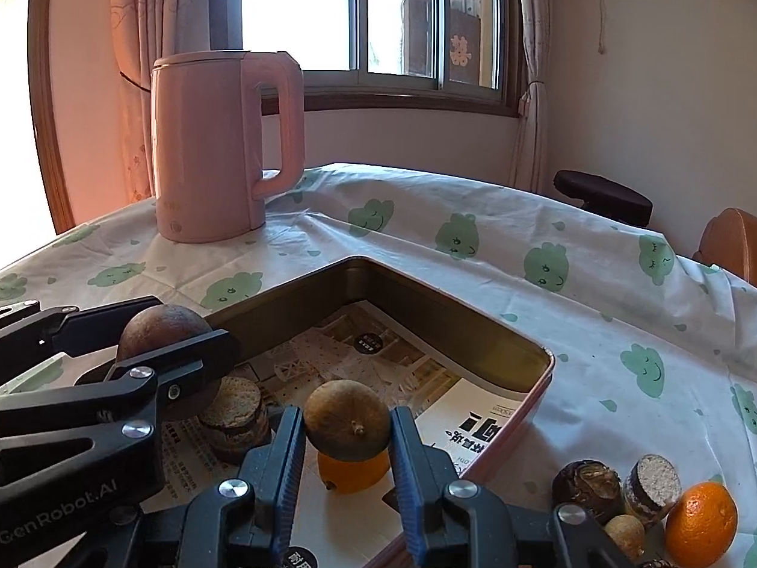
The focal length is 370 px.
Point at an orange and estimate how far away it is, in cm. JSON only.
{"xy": [340, 476], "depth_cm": 14.4}
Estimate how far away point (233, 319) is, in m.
0.202
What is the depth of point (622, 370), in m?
0.212
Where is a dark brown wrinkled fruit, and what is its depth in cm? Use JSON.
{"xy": [346, 419], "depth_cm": 10.7}
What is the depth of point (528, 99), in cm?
168.2
